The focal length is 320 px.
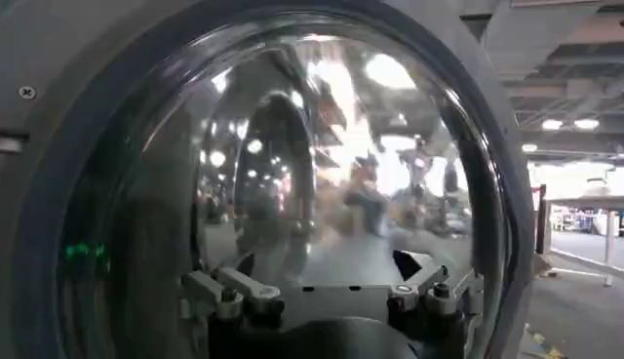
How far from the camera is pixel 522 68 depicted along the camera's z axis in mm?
6477

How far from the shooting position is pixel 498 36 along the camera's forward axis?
17.272 ft
